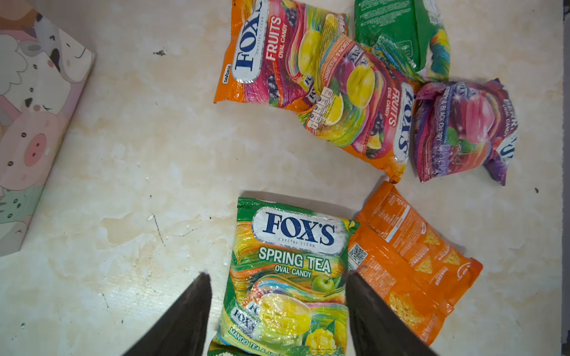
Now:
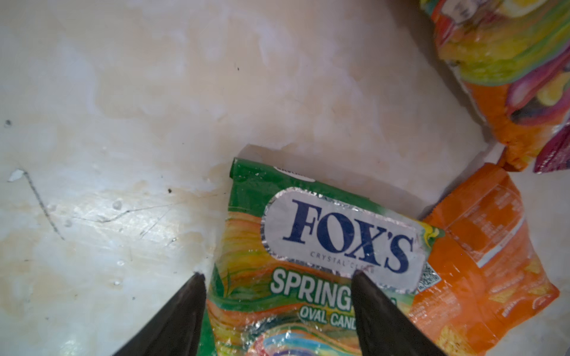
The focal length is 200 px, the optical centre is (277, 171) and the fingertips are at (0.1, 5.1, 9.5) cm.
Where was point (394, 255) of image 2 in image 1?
[324, 235]
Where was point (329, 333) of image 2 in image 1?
[292, 279]
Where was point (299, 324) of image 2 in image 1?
[275, 274]
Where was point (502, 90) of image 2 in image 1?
[350, 147]
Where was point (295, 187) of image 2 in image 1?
[266, 206]
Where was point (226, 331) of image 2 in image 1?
[239, 282]
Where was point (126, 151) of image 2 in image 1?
[192, 201]
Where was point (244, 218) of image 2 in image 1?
[243, 223]
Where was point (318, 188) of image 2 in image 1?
[278, 205]
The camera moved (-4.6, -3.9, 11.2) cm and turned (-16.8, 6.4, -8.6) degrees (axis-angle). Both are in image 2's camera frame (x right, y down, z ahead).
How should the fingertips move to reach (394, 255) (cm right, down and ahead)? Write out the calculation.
Same point in image 1: (324, 235)
Lens distortion: small
Corrected for the turn = (324, 235) rotated by (16.8, -6.4, 8.6) degrees = (294, 178)
Disparity in x = 294 − 394 = -100 px
Pixels from centre = 294 − 277 = 17 px
Depth = (focal length × move right − pixels from centre × move ahead) ÷ disparity = (200 × (-4.6) − 17 × 11.2) ÷ (-100) = (-920 − 190.4) ÷ (-100) = -1110.4 ÷ (-100) = 11.1 cm
Right of the camera ≈ 6.5 cm
Down from the camera ≈ 4.4 cm
Offset = (right, down, depth) − fingertips = (6.5, 4.4, 11.1) − (0.1, 5.1, 9.5) = (6.4, -0.7, 1.6) cm
If I closed now, would that point be between the fingertips? no
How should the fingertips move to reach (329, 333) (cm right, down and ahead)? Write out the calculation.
Same point in image 1: (292, 279)
Lens distortion: small
Corrected for the turn = (292, 279) rotated by (16.8, -6.4, 8.6) degrees = (259, 212)
Disparity in y = 212 − 333 = -121 px
Pixels from centre = 212 − 171 = 41 px
Depth = (focal length × move down − pixels from centre × move ahead) ÷ disparity = (200 × (-3.9) − 41 × 11.2) ÷ (-121) = (-780 − 459.2) ÷ (-121) = -1239.2 ÷ (-121) = 10.2 cm
Right of the camera ≈ 2.6 cm
Down from the camera ≈ 7.7 cm
Offset = (right, down, depth) − fingertips = (2.6, 7.7, 10.2) − (0.1, 5.1, 9.5) = (2.5, 2.6, 0.7) cm
If I closed now, would that point be between the fingertips? no
